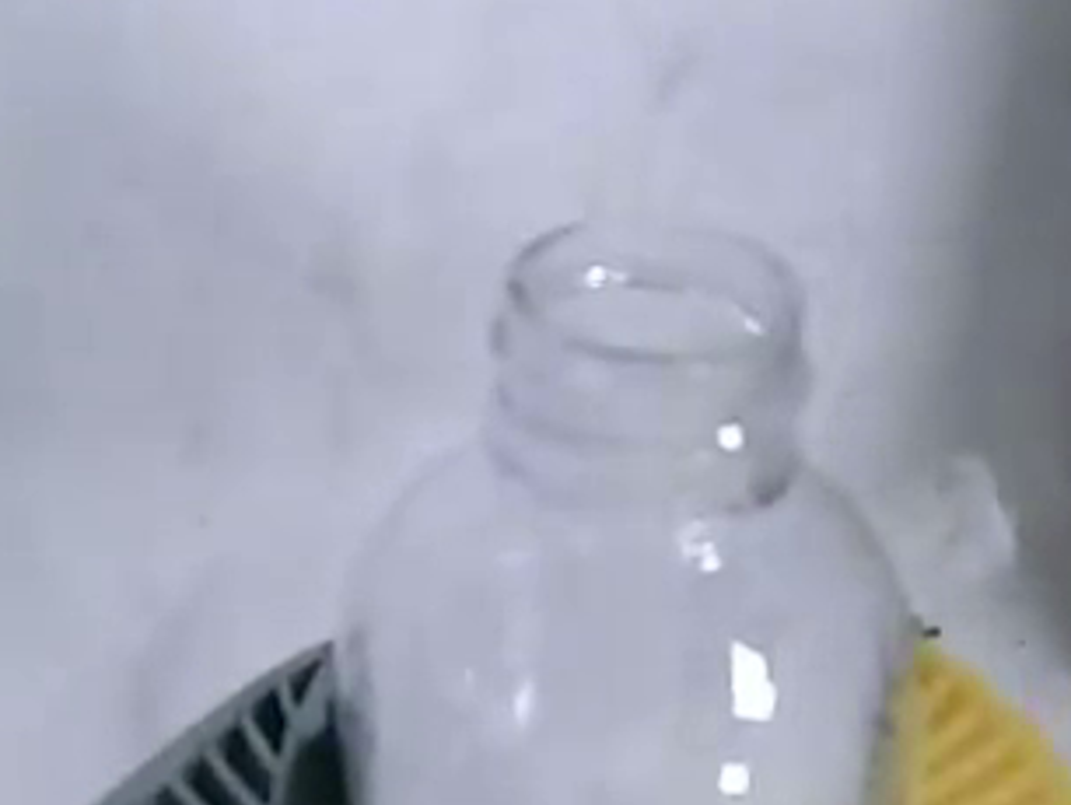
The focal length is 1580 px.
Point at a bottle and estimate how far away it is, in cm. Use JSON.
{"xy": [561, 757], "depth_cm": 11.3}
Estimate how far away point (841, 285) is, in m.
0.195
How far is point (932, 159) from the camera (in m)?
0.197
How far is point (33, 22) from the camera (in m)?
0.191
